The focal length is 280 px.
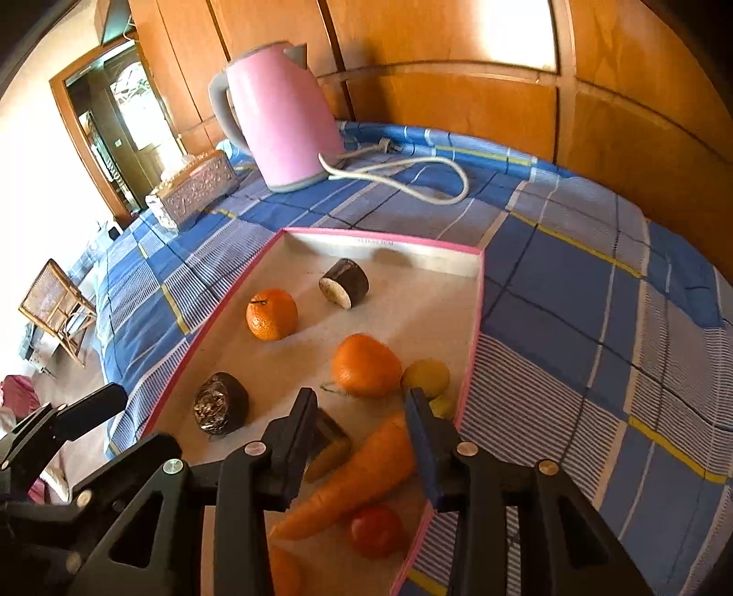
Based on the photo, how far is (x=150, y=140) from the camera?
2261mm

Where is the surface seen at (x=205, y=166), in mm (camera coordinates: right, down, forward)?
(-290, -288, 412)

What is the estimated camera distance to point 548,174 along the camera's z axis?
29.3cm

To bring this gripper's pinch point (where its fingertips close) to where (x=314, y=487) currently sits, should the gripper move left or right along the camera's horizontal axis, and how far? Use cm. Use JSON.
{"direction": "left", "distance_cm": 2.8}

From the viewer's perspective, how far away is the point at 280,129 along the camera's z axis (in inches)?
12.57

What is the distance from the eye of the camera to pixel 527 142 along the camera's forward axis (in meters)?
0.29

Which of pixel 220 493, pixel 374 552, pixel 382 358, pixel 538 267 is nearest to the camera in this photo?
pixel 220 493

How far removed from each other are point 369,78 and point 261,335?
0.47 meters

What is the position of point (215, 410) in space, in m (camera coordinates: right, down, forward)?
(-0.095, 0.059, 0.159)

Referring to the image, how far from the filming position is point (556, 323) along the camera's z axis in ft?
0.59

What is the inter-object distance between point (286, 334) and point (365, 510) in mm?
133

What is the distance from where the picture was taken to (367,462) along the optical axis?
0.412 ft

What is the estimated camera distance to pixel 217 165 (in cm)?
43.0

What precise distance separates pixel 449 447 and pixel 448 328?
12.1cm

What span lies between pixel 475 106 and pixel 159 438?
488mm

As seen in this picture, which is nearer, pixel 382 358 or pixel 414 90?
pixel 382 358

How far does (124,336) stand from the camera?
0.905 feet

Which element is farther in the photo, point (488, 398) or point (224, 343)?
point (224, 343)

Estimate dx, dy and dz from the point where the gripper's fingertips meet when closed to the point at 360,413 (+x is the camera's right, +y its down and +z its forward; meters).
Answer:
(-0.001, 0.021, 0.036)

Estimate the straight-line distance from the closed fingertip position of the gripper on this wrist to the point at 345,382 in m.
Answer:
0.02

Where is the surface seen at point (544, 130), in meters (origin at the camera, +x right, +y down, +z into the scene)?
(0.256, -0.263, 0.261)

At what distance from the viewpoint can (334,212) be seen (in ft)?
1.04

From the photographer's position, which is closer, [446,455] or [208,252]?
[446,455]

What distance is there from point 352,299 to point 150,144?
412.8 cm

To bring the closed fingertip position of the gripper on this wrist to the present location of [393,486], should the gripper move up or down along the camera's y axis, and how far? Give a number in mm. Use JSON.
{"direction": "down", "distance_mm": 48}

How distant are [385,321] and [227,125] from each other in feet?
1.46

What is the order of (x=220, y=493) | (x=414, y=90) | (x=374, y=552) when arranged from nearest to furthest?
(x=220, y=493), (x=374, y=552), (x=414, y=90)
